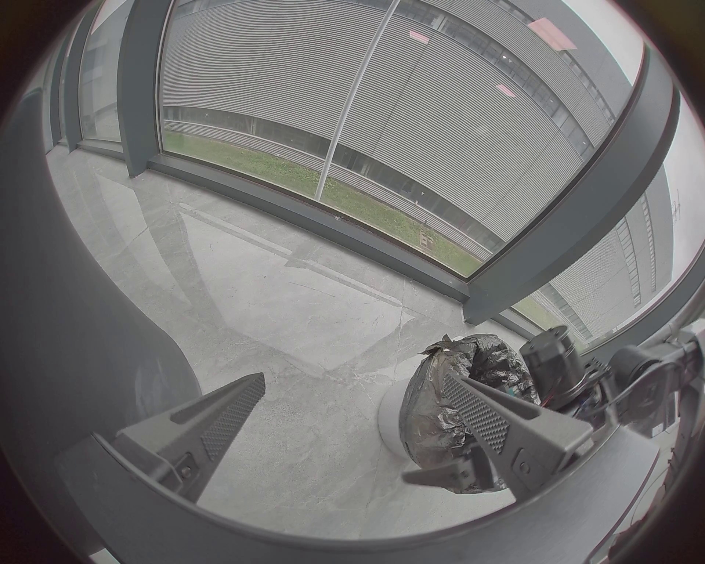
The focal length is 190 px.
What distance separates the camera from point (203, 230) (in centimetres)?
44.1

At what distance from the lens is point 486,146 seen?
13.13 inches

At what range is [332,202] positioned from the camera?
0.574m

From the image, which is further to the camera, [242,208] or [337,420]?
[242,208]

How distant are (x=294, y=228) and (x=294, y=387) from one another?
0.439 m

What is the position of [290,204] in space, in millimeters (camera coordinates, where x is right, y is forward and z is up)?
(-192, 551, 243)

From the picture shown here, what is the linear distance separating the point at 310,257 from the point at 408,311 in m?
0.324

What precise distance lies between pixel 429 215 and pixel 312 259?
36.5 centimetres

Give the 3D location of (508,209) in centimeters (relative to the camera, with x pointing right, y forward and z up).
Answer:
(44.9, 43.0, 20.9)

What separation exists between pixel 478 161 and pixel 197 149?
902mm

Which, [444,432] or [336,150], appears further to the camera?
[336,150]

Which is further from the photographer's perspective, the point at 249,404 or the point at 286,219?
the point at 286,219

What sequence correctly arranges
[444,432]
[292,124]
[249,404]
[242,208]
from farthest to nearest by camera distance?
[242,208] → [292,124] → [444,432] → [249,404]

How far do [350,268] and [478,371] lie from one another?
41.0 centimetres

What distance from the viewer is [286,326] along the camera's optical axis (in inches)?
15.56

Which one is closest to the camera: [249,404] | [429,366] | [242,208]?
[249,404]

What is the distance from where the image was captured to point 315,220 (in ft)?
1.803

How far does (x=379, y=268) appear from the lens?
0.600 meters

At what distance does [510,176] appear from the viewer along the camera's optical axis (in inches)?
14.27

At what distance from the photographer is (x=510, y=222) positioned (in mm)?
455

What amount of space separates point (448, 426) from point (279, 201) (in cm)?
64.5

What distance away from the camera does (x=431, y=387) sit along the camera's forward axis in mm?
206

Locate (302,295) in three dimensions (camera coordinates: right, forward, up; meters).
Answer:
(-0.119, 0.452, -0.031)
